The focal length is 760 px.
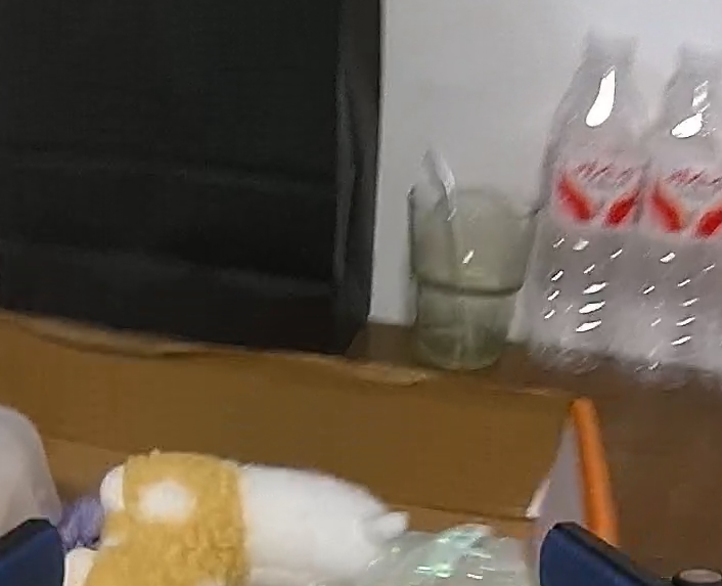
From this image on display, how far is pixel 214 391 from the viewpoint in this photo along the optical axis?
0.359 m

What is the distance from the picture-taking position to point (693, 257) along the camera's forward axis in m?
0.459

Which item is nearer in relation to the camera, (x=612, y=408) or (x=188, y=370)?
(x=188, y=370)

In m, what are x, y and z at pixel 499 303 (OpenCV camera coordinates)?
(0.091, 0.006, 0.494)

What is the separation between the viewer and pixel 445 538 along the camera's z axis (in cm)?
25.3

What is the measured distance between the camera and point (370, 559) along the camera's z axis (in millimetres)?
263

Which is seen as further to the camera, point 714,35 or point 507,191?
point 507,191

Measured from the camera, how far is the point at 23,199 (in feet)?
1.601

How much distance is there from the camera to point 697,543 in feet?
1.125

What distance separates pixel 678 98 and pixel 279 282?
0.924 feet

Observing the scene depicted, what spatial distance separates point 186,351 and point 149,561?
132 millimetres

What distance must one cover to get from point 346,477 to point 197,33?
267 millimetres

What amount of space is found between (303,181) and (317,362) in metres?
0.133

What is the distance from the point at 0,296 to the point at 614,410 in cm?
43.6

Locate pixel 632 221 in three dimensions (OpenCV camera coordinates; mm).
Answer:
(172, -47, 460)

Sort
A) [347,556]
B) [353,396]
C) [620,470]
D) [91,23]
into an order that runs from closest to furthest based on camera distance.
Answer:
1. [347,556]
2. [353,396]
3. [620,470]
4. [91,23]

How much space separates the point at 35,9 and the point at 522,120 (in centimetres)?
33.6

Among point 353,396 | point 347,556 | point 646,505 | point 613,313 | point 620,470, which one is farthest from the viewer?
point 613,313

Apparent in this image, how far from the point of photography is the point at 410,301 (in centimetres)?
56.5

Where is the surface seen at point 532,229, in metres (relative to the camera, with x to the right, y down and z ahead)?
(0.113, -0.042, 0.492)

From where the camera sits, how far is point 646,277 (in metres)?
0.477

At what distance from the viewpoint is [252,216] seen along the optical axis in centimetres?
45.1

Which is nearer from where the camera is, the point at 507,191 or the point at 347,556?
the point at 347,556
